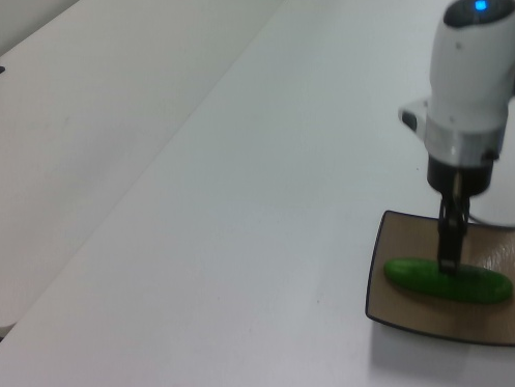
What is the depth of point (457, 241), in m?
0.735
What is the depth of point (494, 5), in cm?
62.9
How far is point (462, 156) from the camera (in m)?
0.697
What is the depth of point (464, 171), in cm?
71.9
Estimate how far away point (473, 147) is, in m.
0.689
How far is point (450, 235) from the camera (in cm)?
73.4
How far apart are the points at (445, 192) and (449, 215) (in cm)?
3.2
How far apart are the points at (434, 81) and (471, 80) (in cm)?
4.6
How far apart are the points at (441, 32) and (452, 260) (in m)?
0.277
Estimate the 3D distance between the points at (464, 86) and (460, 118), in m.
0.042
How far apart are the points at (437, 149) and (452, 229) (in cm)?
9.7
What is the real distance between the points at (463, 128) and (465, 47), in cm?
9.4
